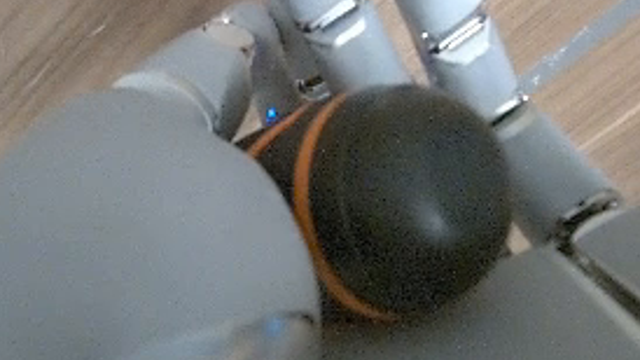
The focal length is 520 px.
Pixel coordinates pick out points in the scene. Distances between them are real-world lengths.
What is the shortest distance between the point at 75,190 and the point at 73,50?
0.521 ft

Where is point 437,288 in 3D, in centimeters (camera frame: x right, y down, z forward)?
(1.5, 1.3, 7.0)

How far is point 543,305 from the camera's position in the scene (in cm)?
7.0

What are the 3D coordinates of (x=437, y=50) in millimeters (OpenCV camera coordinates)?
(23, -24, 105)

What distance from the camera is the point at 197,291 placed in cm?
4.8

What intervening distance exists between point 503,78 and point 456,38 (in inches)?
0.61

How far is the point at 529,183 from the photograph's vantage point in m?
0.109

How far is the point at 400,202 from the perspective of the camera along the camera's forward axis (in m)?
0.068

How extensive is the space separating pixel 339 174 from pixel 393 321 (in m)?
0.020

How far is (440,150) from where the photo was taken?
7.0 centimetres

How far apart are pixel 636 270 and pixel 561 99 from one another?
9.85 inches

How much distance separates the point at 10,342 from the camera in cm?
4.5

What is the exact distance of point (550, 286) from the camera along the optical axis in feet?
0.238

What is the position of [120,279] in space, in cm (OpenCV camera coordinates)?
(-1.9, 0.8, 4.7)

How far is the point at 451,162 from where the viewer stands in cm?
7.0

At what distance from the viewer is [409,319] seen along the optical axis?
0.241 ft
